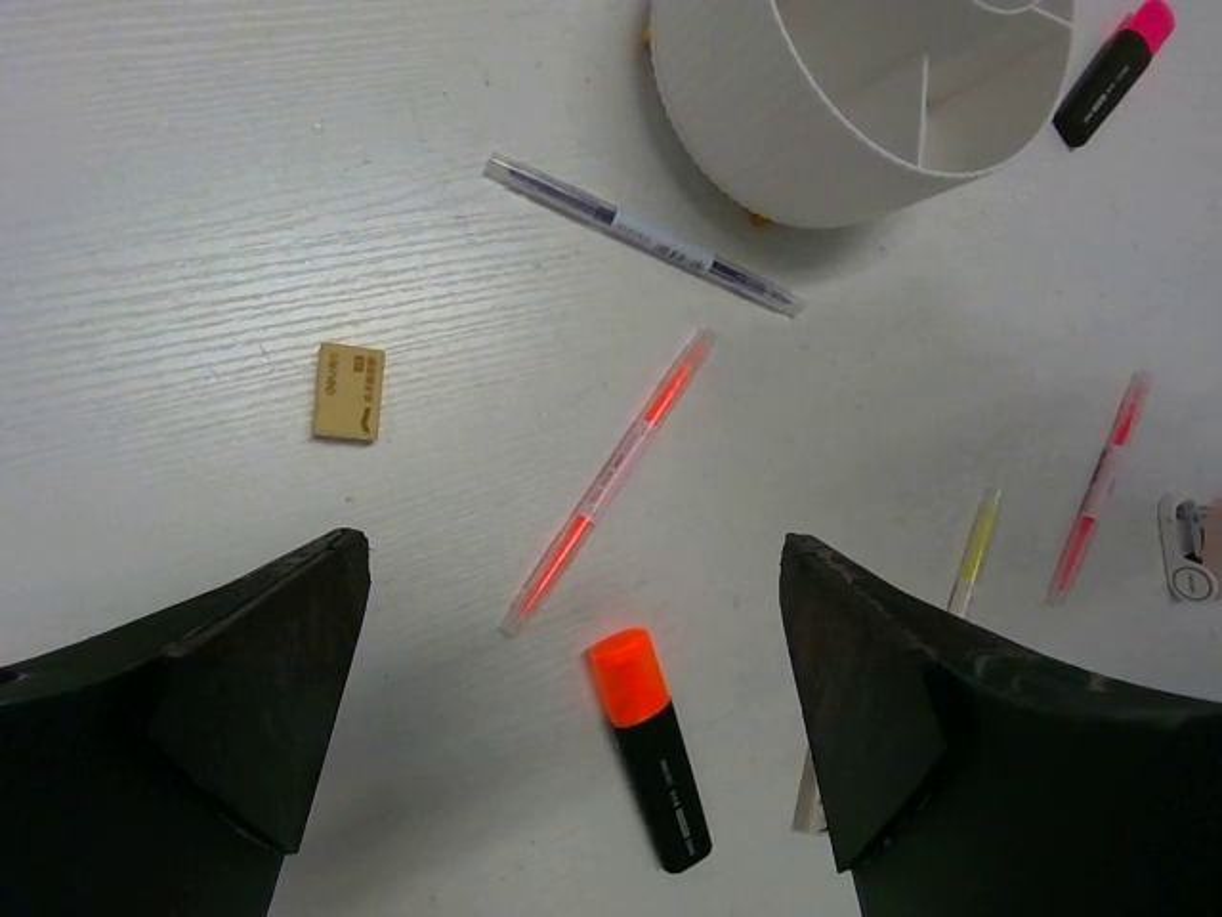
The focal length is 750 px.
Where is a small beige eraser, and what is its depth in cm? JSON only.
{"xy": [346, 400], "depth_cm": 26.1}
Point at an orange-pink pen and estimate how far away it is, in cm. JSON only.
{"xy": [638, 438], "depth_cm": 31.5}
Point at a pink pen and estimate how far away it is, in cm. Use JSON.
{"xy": [1104, 476], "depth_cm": 43.1}
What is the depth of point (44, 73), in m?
0.24
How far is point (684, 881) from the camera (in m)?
0.33
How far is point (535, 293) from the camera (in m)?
0.30
